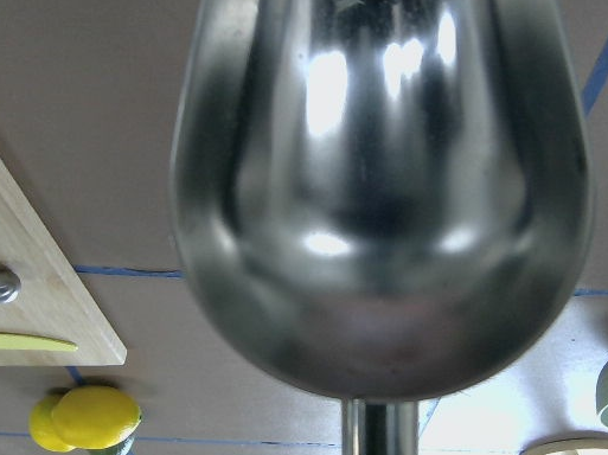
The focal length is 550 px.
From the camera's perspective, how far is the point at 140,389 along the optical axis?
0.627 meters

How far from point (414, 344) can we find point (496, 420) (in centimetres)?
64.6

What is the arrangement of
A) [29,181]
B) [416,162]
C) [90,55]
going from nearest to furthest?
1. [416,162]
2. [90,55]
3. [29,181]

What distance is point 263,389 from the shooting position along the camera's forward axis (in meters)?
0.616

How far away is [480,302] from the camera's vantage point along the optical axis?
96 mm

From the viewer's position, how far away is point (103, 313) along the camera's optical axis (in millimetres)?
500

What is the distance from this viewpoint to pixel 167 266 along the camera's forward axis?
43.9cm

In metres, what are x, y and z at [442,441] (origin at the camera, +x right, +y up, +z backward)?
(0.186, -0.286, -0.732)

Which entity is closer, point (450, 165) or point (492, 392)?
point (450, 165)

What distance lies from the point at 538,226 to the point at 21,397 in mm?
701

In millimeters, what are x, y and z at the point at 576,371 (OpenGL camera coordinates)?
(281, -149, -556)

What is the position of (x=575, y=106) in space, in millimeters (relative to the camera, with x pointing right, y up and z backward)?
(55, 25, -108)

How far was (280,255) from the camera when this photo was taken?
9.6cm

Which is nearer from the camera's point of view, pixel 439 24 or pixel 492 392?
pixel 439 24

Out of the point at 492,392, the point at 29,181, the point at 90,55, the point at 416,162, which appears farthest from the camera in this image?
the point at 492,392

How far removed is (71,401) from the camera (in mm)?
602

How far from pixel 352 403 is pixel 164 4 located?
8.91 inches

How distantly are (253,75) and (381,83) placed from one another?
0.024m

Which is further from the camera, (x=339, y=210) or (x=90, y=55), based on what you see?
(x=90, y=55)

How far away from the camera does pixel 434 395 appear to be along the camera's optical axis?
103 millimetres

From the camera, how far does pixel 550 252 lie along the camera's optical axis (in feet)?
0.329

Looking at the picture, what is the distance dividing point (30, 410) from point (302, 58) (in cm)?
72.6

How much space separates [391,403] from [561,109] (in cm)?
6.5
